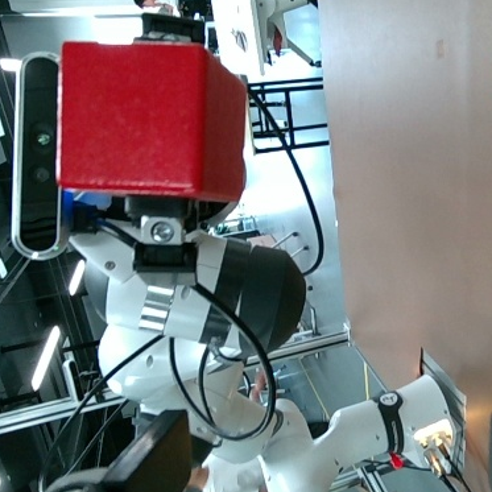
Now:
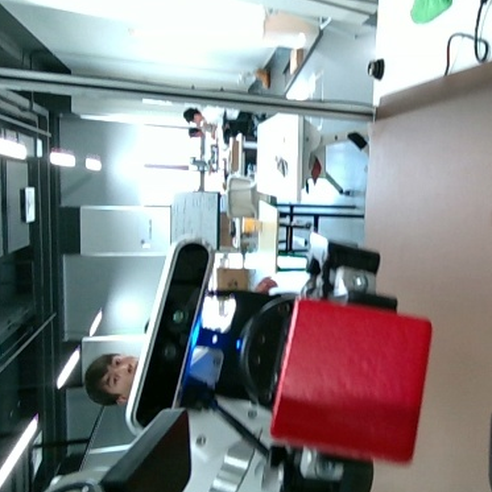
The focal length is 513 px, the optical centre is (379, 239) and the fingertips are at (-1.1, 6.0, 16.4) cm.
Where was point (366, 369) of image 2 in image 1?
[140, 104]
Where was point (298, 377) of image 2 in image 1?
[75, 123]
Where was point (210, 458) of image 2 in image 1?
[123, 281]
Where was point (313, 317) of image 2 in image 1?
[80, 58]
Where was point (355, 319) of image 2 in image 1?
[123, 54]
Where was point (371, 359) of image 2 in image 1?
[144, 92]
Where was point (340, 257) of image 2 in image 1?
[157, 25]
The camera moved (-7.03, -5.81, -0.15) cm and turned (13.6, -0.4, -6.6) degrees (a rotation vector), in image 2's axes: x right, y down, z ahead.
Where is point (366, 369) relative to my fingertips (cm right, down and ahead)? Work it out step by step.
Match in image 1: (140, 104)
Lens distortion: small
Without the rotation = (140, 104) rotated by (-13.6, 0.4, 6.6) degrees = (163, 204)
Disparity in x = 163 - 366 = -203 px
Pixels from centre = 163 - 379 = -216 px
Depth = (focal length · move right - pixels from centre · move ahead) / disparity = (513 · (-7.03) - (-216) · (-0.15)) / (-203) = (-3606.39 - 32.4) / (-203) = -3638.79 / (-203) = 17.9 cm
Right of the camera = (x - centre x) · depth / focal length = (366 - 379) · 17.9 / 513 = -0.5 cm
Down from the camera = (y - centre y) · depth / focal length = (369 - 239) · 17.9 / 513 = 4.5 cm
From the fingertips = (right, down, depth) - fingertips = (-0.5, 4.5, 17.9) - (-1.1, 6.0, 16.4) = (0.6, -1.5, 1.5) cm
Would the fingertips close on that exact spot? no
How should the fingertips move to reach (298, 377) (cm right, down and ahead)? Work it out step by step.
Match in image 1: (75, 123)
Lens distortion: small
Without the rotation = (75, 123) rotated by (-13.6, 0.4, 6.6) degrees = (97, 214)
Disparity in x = 97 - 298 = -201 px
Pixels from centre = 97 - 379 = -282 px
Depth = (focal length · move right - pixels from centre · move ahead) / disparity = (513 · (-7.03) - (-282) · (-0.15)) / (-201) = (-3606.39 - 42.3) / (-201) = -3648.69 / (-201) = 18.2 cm
Right of the camera = (x - centre x) · depth / focal length = (298 - 379) · 18.2 / 513 = -2.9 cm
Down from the camera = (y - centre y) · depth / focal length = (377 - 239) · 18.2 / 513 = 4.9 cm
From the fingertips = (right, down, depth) - fingertips = (-2.9, 4.9, 18.2) - (-1.1, 6.0, 16.4) = (-1.8, -1.1, 1.8) cm
Would the fingertips close on that exact spot? no
